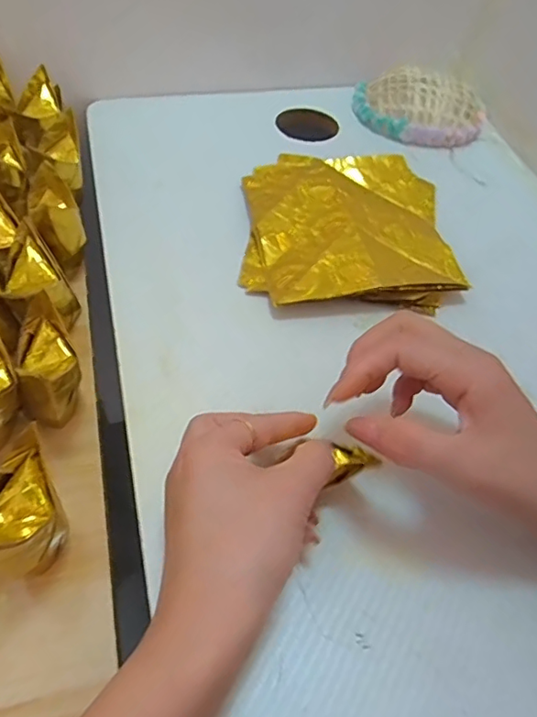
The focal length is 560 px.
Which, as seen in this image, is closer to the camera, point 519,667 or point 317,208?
point 519,667

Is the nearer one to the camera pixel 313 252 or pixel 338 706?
pixel 338 706

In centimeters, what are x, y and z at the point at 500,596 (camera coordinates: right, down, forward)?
(11.4, 11.6, 27.5)

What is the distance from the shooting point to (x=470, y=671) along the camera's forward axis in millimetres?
254

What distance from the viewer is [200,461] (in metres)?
0.241

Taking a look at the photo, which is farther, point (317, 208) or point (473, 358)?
point (317, 208)

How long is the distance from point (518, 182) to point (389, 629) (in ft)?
1.322

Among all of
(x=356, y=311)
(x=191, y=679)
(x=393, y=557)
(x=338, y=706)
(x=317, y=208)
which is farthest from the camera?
(x=317, y=208)

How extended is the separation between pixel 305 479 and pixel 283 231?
22.3 centimetres

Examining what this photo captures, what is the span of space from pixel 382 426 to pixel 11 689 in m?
0.196

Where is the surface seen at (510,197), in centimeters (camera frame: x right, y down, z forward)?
(20.7, -13.7, 48.2)

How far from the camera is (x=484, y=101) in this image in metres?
0.542

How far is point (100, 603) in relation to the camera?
26.6 centimetres

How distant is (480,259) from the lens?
1.458 ft

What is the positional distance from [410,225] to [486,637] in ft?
0.927

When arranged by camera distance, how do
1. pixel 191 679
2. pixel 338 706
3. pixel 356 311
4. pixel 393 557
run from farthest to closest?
pixel 356 311 → pixel 393 557 → pixel 338 706 → pixel 191 679

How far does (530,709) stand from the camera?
247 mm

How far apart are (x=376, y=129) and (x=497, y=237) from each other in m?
0.158

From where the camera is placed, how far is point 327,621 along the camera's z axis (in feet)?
0.854

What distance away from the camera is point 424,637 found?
26.0 cm

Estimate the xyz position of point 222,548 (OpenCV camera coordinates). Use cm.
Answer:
(-1.8, 7.2, 21.4)

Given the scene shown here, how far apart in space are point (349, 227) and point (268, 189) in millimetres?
76

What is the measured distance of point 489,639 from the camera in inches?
10.37
